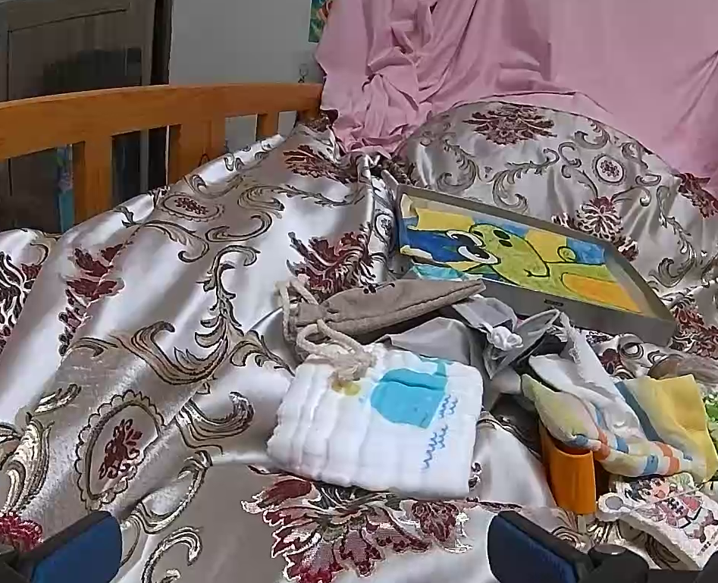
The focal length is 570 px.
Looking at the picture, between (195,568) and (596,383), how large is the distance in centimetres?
31.7

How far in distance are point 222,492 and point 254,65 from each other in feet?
5.000

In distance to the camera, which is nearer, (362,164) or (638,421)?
(638,421)

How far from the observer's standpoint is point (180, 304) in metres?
0.407

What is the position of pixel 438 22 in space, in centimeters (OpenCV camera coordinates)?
(20.7, -67.5, 129.6)

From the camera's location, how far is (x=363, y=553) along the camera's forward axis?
24.0 centimetres

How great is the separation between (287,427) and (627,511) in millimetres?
229

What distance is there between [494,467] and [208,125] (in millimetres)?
666

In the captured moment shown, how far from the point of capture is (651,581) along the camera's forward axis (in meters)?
0.085

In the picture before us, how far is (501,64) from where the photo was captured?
130.0 cm

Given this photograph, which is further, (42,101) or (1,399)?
(42,101)

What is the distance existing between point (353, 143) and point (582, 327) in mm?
606

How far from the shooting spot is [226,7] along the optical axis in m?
1.548

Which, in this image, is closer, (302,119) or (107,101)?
(107,101)

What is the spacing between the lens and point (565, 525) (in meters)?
0.307

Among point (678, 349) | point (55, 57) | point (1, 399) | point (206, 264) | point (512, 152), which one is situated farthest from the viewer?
point (55, 57)

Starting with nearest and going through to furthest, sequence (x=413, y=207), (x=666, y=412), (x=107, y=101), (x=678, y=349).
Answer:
(x=666, y=412) < (x=107, y=101) < (x=678, y=349) < (x=413, y=207)

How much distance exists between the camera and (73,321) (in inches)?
14.34

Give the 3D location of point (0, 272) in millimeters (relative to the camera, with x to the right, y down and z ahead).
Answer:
(-269, -24, 370)

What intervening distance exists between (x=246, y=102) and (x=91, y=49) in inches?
47.62

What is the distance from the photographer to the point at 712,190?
1.029 meters

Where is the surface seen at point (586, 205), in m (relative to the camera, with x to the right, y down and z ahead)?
(0.374, -0.151, 0.881)

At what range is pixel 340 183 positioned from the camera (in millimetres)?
729
